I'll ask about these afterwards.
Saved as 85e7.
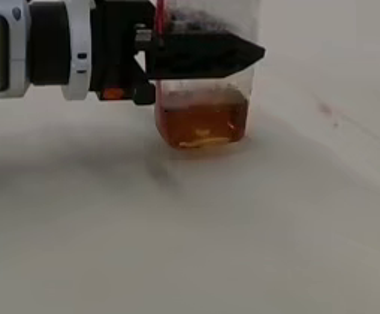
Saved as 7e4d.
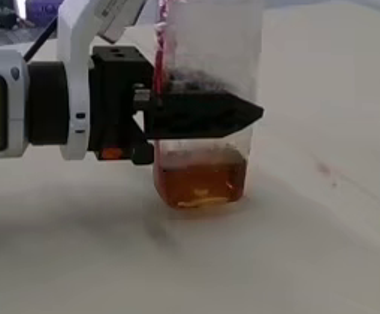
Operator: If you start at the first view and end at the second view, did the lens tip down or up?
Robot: up
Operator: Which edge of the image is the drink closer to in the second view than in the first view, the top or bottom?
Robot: bottom
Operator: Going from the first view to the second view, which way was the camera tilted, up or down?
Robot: up
